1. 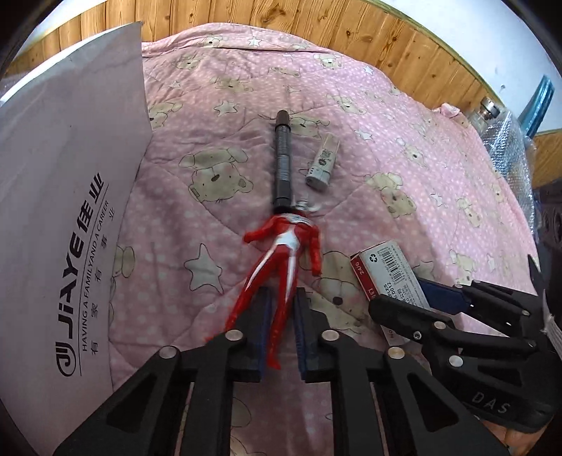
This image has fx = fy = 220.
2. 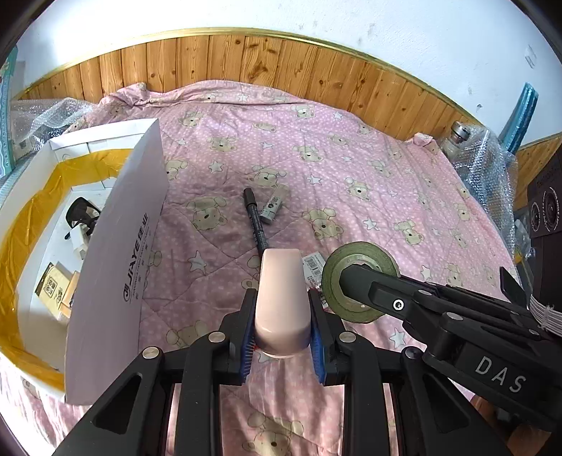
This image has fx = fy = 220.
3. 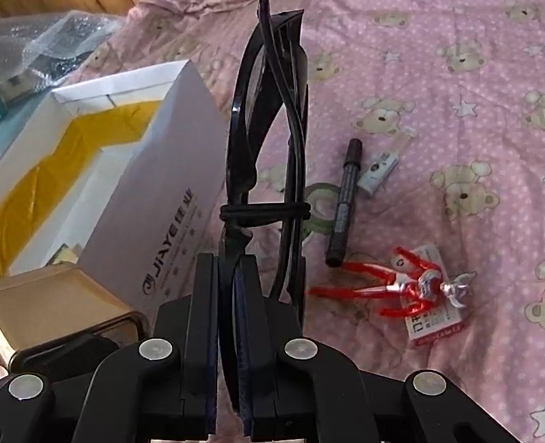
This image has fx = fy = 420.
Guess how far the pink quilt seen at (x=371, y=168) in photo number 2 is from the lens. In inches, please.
18.1 in
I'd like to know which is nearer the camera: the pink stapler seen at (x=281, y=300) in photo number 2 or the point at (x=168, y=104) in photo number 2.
the pink stapler seen at (x=281, y=300) in photo number 2
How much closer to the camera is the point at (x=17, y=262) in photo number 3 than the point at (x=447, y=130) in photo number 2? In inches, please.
5.3 in
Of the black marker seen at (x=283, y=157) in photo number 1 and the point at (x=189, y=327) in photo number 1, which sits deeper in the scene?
the black marker seen at (x=283, y=157) in photo number 1
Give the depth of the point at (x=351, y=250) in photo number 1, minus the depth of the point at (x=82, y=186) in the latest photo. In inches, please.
-14.3 in
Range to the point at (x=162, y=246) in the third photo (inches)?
13.6 in
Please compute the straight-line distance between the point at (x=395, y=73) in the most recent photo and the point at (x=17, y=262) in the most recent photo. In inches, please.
19.5 in
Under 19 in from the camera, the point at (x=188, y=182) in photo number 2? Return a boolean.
true
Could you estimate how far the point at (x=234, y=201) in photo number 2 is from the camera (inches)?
12.6 in
